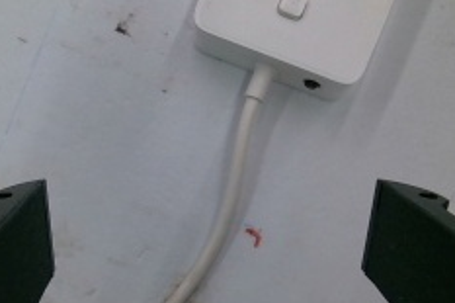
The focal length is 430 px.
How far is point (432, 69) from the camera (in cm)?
22.3
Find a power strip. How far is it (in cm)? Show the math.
Location: (293, 18)
Edge pixels: (198, 31), (379, 31)
Size in pixels = 379 - 198 = 181 px
Real size ~ 8.6 cm
Depth = focal length * real size / size in pixels = 430 * 8.6 / 181 = 20.4 cm
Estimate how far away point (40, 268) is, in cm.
10.0
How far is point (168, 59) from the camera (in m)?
0.24
